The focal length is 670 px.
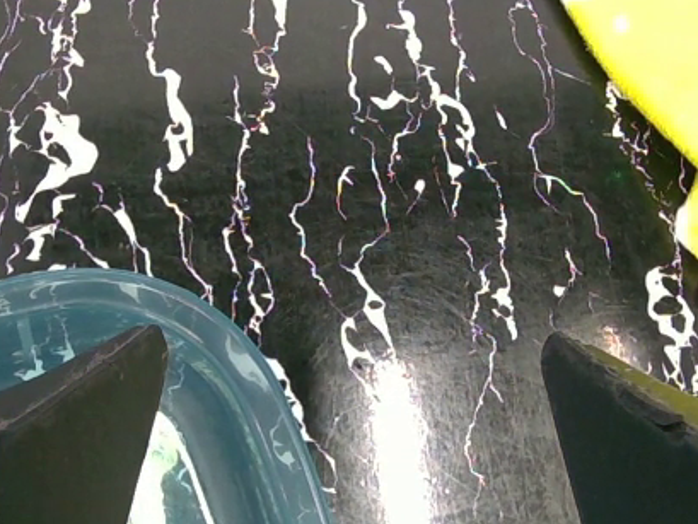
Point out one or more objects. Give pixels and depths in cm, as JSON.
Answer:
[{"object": "translucent teal-blue plastic tray", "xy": [250, 408], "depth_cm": 25.1}]

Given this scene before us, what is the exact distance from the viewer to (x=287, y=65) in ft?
1.125

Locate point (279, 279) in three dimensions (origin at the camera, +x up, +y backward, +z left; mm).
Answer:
(-8, -324, 34)

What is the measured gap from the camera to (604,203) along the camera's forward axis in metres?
0.355

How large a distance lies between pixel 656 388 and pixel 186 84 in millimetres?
285

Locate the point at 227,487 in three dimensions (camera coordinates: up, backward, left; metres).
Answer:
(-0.103, -0.304, 0.055)

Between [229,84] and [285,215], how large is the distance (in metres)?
0.073

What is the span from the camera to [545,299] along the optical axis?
13.46 inches

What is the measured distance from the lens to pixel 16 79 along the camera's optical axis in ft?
1.057

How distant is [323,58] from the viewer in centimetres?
34.6

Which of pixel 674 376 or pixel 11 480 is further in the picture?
pixel 674 376

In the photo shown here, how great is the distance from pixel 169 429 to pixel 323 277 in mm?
100

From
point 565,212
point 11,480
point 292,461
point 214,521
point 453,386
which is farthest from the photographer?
point 565,212

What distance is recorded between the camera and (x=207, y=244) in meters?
0.322

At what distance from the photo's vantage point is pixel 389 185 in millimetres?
340

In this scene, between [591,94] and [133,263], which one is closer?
[133,263]

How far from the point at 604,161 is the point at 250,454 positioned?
24.0 cm

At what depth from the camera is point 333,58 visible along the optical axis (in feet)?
1.139
